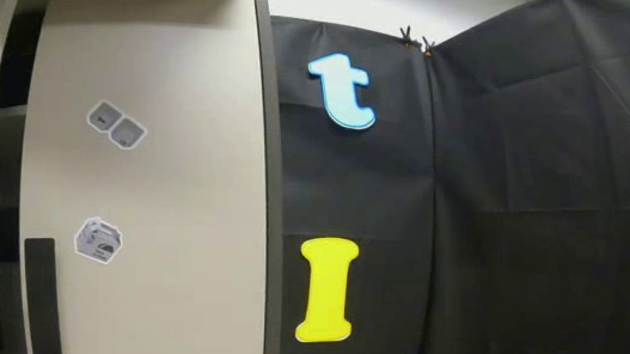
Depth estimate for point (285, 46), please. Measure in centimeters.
Roughly 118.7 cm.
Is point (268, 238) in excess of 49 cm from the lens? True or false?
False
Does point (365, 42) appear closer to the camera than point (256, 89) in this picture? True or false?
False
